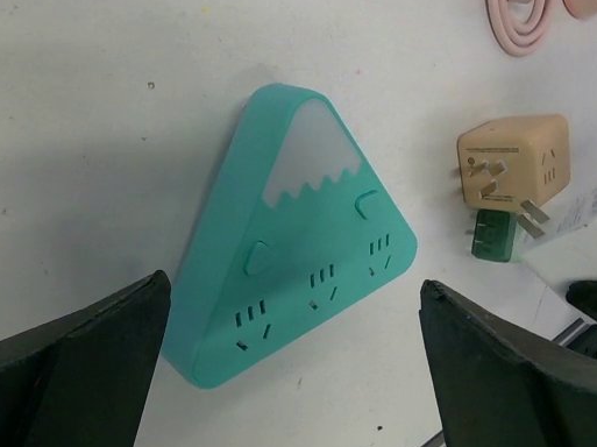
(1) Which vertical rule-of-thirds line is the tan adapter nearer to: right or left?
Solution: Right
(2) To separate the teal triangular power strip from the tan adapter by inserting the gripper between them, on which side of the teal triangular power strip does it enter in the image, left or right?
Solution: Right
(3) Which of the tan adapter or the teal triangular power strip has the larger y coordinate if y increases upward in the image?
Solution: The tan adapter
(4) Moving your eyes downward from the top of the picture, which do you hit first: the tan adapter or the teal triangular power strip?
Solution: The tan adapter
